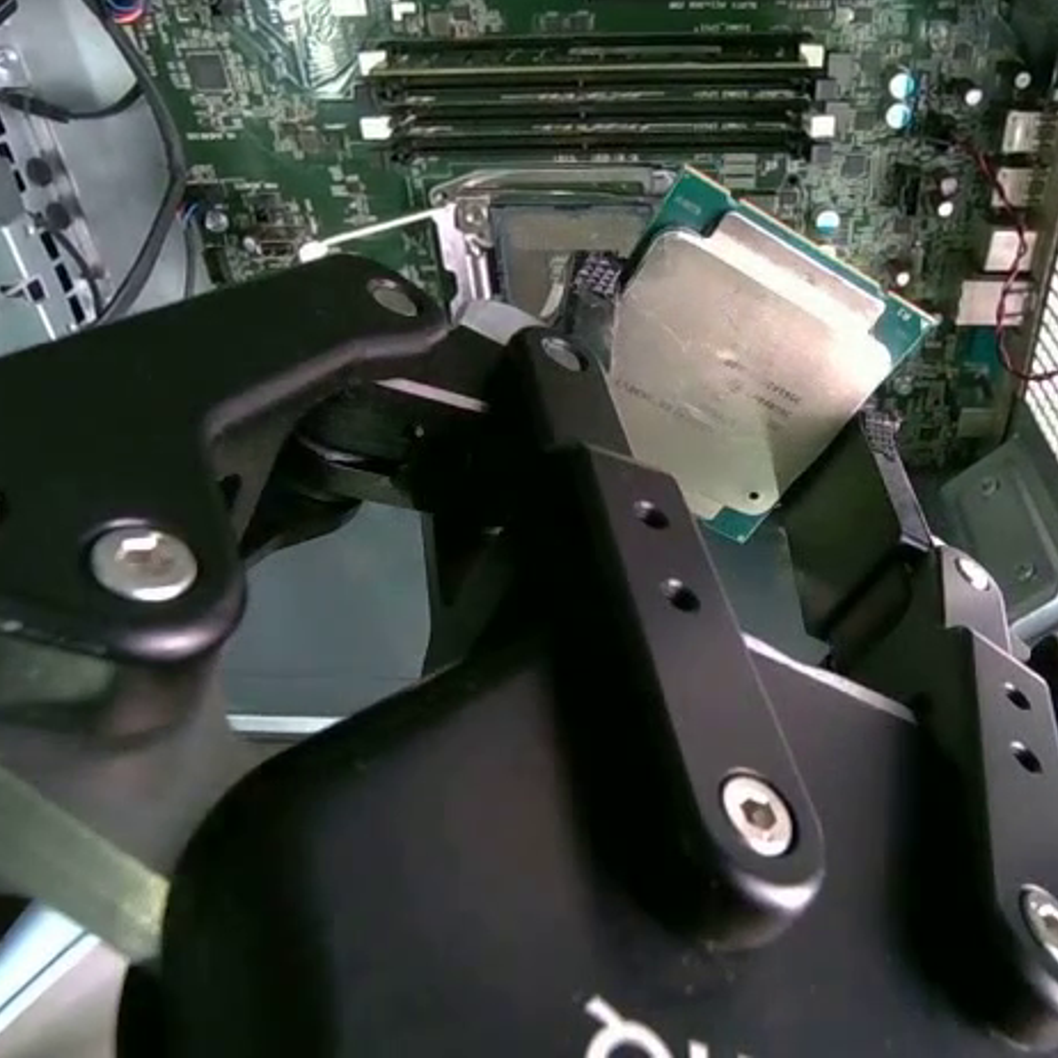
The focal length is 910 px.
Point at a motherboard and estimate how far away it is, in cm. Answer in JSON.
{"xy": [346, 95], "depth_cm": 30.9}
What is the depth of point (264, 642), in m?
0.312
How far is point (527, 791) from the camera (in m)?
0.066
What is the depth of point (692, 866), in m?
0.060
